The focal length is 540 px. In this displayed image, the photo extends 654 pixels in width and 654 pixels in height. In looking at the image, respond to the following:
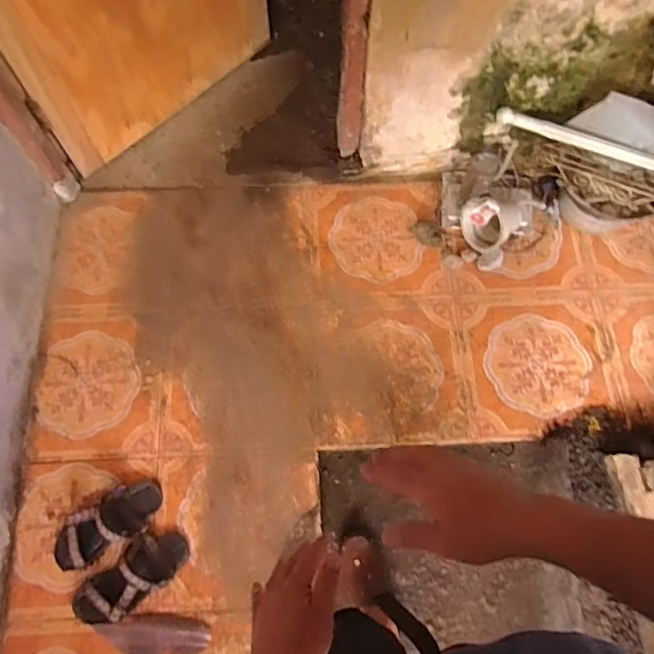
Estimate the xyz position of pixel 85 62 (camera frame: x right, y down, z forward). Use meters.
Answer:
(-0.644, -0.707, 1.448)

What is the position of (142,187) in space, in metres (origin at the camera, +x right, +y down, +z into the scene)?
(-0.572, -0.433, 1.679)

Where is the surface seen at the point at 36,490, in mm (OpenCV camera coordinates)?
(-717, 403, 1337)

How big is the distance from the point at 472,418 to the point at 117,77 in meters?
1.373

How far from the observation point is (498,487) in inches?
17.57

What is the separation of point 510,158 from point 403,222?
1.142ft

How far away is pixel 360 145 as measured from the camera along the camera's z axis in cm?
155.0

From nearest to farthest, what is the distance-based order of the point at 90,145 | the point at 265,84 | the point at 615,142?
the point at 615,142 < the point at 90,145 < the point at 265,84

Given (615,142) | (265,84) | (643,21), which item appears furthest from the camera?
(265,84)

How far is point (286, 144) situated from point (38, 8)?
0.760 metres

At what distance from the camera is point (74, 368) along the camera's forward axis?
56.42 inches

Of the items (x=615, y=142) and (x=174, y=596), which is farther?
(x=615, y=142)

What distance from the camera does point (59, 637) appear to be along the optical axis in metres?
1.182

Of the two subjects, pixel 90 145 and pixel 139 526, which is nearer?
pixel 139 526

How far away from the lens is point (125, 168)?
172.5 centimetres

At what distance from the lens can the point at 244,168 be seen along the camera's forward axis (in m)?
1.710

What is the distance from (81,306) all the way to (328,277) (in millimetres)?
691

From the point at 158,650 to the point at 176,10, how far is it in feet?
5.441

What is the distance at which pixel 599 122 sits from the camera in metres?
1.405

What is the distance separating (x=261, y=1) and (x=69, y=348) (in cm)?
124.6

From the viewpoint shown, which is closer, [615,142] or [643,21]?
[643,21]

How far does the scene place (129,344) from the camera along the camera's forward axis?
1.477 meters

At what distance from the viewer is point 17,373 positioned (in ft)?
4.394
